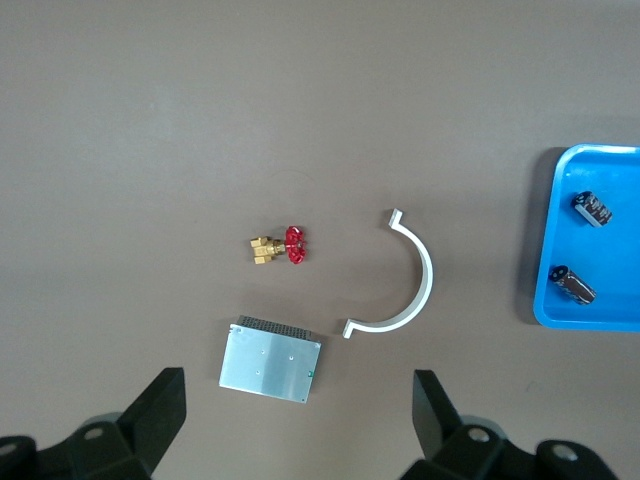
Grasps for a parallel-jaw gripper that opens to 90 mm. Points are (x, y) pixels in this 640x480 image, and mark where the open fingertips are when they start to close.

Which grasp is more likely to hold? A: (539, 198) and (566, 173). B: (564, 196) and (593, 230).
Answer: B

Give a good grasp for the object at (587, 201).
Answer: [[567, 229], [603, 190]]

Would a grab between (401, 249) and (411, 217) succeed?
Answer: Yes

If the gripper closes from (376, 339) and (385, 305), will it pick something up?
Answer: Yes

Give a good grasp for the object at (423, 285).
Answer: [[411, 288], [430, 295]]

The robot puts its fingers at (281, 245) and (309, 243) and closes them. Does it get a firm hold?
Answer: Yes

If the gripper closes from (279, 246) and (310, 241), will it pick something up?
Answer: Yes

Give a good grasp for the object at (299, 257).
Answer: [[289, 212], [301, 272]]

